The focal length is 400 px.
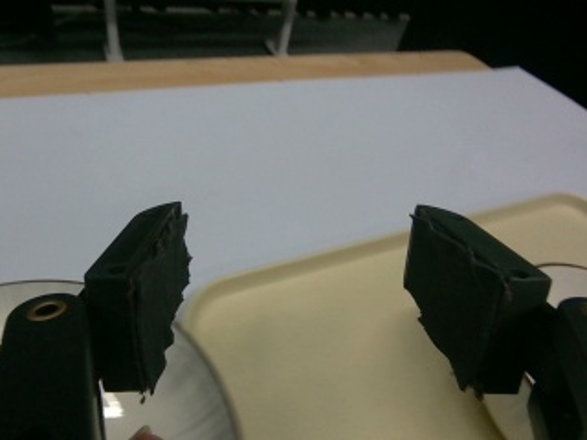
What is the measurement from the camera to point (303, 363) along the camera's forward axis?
0.718 feet

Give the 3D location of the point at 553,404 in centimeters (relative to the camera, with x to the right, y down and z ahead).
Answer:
(4.1, 2.9, 6.7)

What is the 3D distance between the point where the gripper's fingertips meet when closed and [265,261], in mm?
152

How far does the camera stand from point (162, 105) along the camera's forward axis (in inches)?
14.17

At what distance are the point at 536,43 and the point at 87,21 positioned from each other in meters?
1.67

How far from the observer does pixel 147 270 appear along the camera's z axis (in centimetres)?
7.1

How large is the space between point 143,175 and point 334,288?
16.3 cm

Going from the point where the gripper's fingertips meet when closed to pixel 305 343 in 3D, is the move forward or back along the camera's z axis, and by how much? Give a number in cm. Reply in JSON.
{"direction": "forward", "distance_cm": 11.4}

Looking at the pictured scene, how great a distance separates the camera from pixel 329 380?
216mm

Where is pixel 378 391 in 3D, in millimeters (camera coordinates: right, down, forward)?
(46, 93, 218)

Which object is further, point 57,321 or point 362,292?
point 362,292

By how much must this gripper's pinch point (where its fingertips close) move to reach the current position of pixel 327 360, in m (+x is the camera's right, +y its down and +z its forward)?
(0.018, 0.071, 0.110)

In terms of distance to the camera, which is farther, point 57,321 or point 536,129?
point 536,129

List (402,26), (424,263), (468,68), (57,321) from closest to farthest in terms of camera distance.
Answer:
(57,321)
(424,263)
(468,68)
(402,26)

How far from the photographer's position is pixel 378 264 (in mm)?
282

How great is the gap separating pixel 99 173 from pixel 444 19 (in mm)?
1432

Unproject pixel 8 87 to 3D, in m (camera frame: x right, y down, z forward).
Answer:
(-0.279, -0.130, 0.366)

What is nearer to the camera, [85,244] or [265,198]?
[85,244]

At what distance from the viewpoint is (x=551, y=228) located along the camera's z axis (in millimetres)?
356

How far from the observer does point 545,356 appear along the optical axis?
7.0 cm

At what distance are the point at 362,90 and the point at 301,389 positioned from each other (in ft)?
1.17

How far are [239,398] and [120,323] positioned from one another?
0.489 feet

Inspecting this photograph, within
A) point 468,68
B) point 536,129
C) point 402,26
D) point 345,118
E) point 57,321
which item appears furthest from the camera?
point 402,26

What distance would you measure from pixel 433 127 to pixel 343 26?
2.23 meters

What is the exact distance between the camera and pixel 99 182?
27.8 centimetres

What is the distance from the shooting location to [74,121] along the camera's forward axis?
316 millimetres

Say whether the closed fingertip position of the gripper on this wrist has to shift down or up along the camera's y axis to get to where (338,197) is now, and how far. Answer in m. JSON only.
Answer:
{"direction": "up", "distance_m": 0.026}
